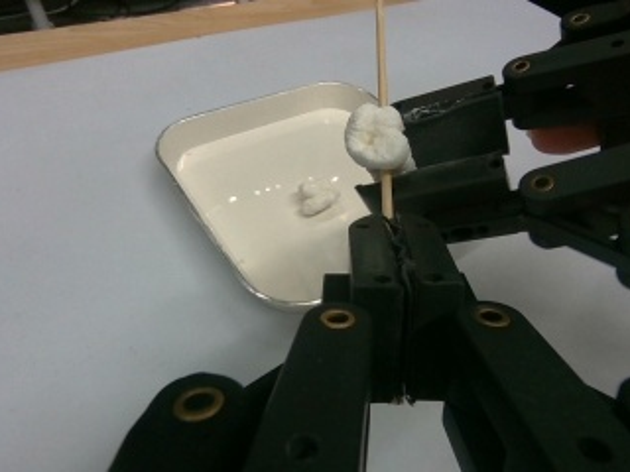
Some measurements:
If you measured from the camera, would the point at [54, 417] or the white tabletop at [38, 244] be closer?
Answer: the point at [54, 417]
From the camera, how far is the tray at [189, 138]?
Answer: The depth is 26.7cm.
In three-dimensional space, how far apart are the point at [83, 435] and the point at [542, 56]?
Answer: ~20.5cm
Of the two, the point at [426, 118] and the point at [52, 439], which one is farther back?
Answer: Looks like the point at [52, 439].
